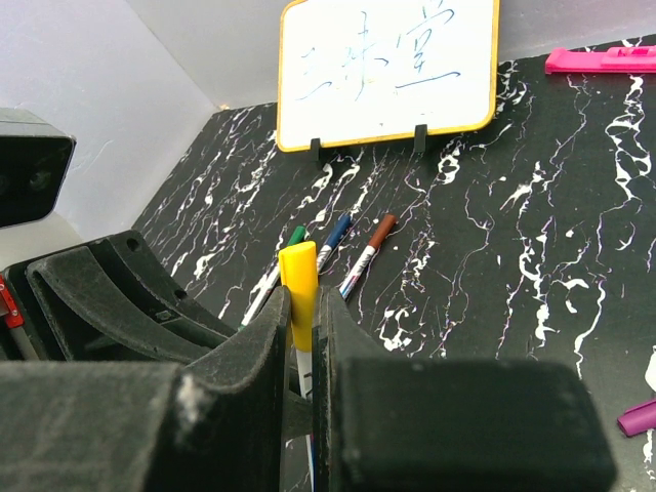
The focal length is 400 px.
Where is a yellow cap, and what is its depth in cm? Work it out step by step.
Location: (297, 260)
Edges: (297, 245), (303, 351)
Size in pixels = sqrt((303 - 297)**2 + (351 - 245)**2) = 106 px
True size ~ 3.9 cm
Distance from the camera = focal length * true size / size in pixels = 400 * 3.9 / 106 = 14.7 cm
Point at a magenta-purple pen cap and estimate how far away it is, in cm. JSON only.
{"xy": [639, 419], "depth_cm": 23.8}
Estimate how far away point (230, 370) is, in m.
0.074
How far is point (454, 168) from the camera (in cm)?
43.6
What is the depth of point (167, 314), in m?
0.170
